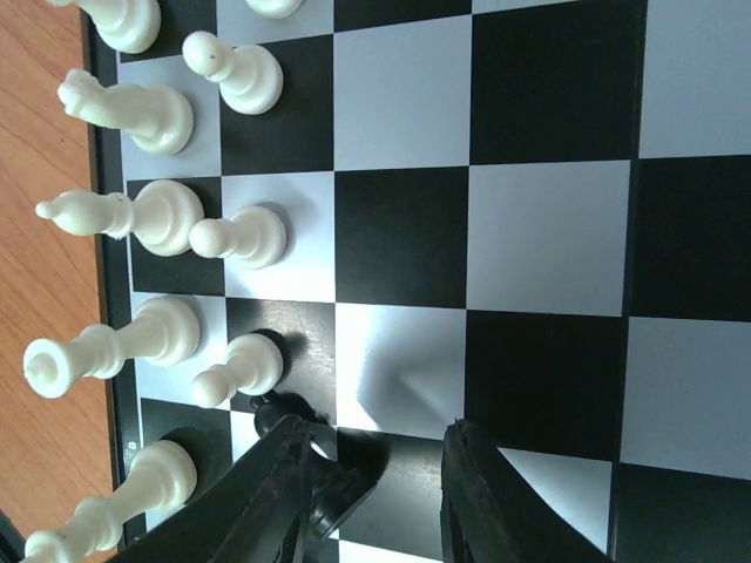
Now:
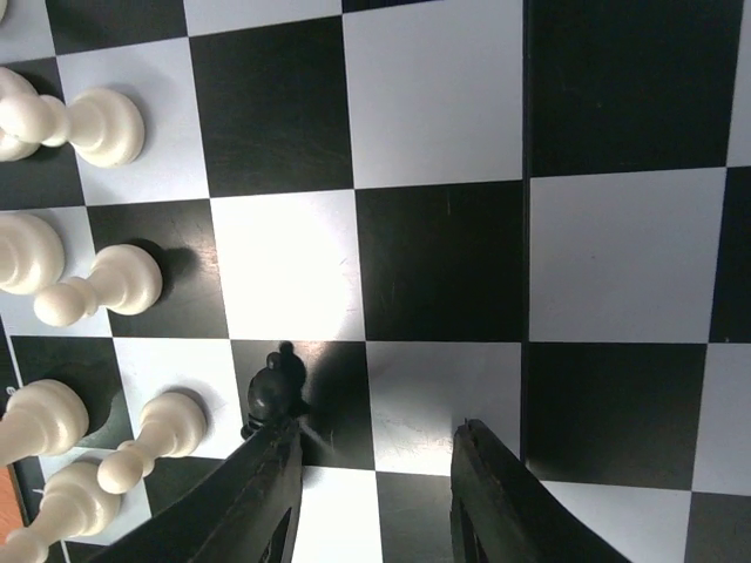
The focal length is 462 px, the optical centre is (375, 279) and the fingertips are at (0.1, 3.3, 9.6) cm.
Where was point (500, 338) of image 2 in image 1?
[590, 456]
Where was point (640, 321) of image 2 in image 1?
[734, 459]
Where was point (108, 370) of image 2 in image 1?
[221, 438]
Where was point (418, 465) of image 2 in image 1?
out of view
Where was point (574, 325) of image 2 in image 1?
[666, 453]
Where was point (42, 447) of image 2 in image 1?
[159, 503]
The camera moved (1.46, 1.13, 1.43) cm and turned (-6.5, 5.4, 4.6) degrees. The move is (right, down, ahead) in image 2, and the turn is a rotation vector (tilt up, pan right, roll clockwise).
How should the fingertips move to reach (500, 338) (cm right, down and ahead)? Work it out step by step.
In image 1: (590, 456)
Lens distortion: small
Without the rotation = (590, 456) rotated by (6.5, -5.4, -4.6) degrees = (543, 378)
Parallax in x = 543 - 500 = 43 px
Pixels from centre = 543 - 375 = 168 px
Depth = (focal length * move right - pixels from centre * move ahead) / parallax = (462 * 1.46 - 168 * 1.43) / 43 = (674.52 - 240.24) / 43 = 434.28 / 43 = 10.1 cm
Right of the camera = (x - centre x) * depth / focal length = (500 - 375) * 10.1 / 462 = 2.7 cm
Down from the camera = (y - centre y) * depth / focal length = (338 - 279) * 10.1 / 462 = 1.3 cm
Offset = (right, down, depth) - fingertips = (2.7, 1.3, 10.1) - (0.1, 3.3, 9.6) = (2.6, -2.0, 0.5) cm
If I closed now, would that point be between the fingertips? maybe
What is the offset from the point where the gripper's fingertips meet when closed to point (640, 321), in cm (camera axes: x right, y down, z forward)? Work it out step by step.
In image 1: (734, 459)
Lens distortion: small
Without the rotation = (734, 459) rotated by (6.5, -5.4, -4.6) degrees = (669, 367)
Parallax in y = 367 - 321 = 46 px
Pixels from centre = 367 - 279 = 88 px
Depth = (focal length * move down - pixels from centre * move ahead) / parallax = (462 * 1.13 - 88 * 1.43) / 46 = (522.06 - 125.84) / 46 = 396.22 / 46 = 8.6 cm
Right of the camera = (x - centre x) * depth / focal length = (640 - 375) * 8.6 / 462 = 4.9 cm
Down from the camera = (y - centre y) * depth / focal length = (321 - 279) * 8.6 / 462 = 0.8 cm
Offset = (right, down, depth) - fingertips = (4.9, 0.8, 8.6) - (0.1, 3.3, 9.6) = (4.8, -2.5, -1.0) cm
If I closed now, would that point be between the fingertips? no
